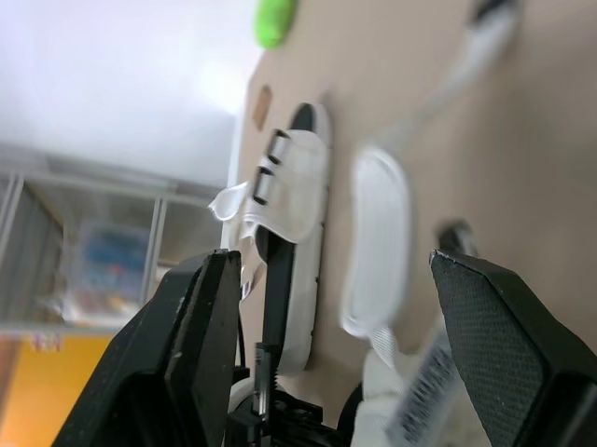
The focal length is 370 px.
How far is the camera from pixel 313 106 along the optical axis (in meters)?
0.392

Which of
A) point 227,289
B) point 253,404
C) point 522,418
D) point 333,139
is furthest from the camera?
point 333,139

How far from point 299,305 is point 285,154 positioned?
14.3 centimetres

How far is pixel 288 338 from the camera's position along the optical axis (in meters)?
0.323

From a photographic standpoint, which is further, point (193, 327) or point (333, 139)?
point (333, 139)

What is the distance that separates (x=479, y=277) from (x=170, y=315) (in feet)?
0.205

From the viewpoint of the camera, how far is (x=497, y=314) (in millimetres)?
70

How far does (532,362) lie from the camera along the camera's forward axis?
60 mm

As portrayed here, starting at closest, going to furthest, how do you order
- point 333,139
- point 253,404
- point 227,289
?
point 227,289
point 253,404
point 333,139

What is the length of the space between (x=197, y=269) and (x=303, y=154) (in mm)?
291

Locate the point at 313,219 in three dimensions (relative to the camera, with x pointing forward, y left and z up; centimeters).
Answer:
(34.4, -1.3, 0.5)

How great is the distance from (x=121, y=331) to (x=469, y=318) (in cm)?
7.2

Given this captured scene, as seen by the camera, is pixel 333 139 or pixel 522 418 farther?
pixel 333 139

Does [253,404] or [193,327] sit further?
[253,404]

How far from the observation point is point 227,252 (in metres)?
0.088

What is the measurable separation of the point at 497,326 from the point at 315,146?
308mm

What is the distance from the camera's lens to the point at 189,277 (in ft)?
0.242

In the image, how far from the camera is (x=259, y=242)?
359 millimetres

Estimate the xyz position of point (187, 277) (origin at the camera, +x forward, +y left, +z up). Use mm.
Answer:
(74, 23, -11)

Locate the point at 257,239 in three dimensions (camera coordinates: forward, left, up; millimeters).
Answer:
(355, 40, -15)

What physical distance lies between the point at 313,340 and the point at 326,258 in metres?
0.078

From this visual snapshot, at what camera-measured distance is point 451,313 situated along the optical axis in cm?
9.2

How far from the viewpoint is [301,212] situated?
1.124ft
